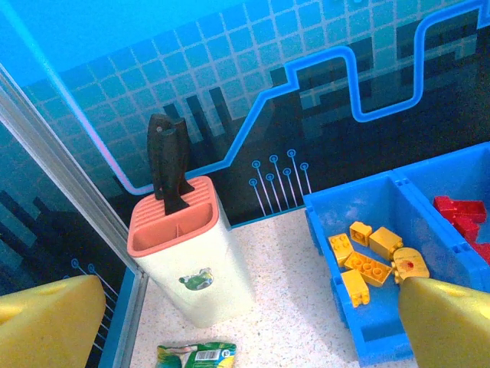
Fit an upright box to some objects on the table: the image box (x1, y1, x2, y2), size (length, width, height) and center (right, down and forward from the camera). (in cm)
1. white plastic container: [128, 176, 254, 327], [13.1, 11.5, 20.5], [-6.8, 12.1, 47.9] cm

